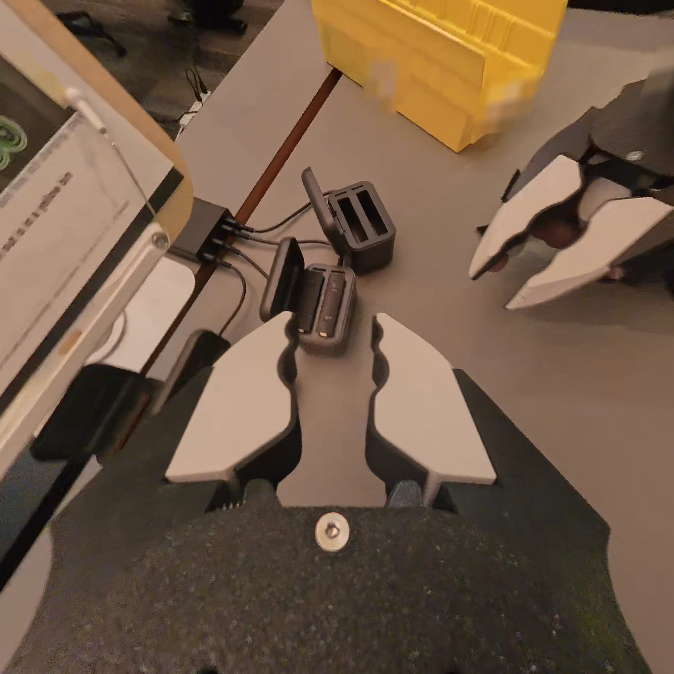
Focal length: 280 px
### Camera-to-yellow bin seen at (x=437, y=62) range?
About 28.1 cm.

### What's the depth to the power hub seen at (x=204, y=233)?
Depth: 31.5 cm.

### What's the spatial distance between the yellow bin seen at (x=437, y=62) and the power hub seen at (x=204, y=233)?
The distance is about 29.6 cm.

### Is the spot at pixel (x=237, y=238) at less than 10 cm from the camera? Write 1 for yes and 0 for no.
0

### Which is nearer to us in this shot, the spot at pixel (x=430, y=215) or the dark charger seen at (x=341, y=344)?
The dark charger seen at (x=341, y=344) is closer to the camera.

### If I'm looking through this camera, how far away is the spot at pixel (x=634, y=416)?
Depth: 23.8 cm.

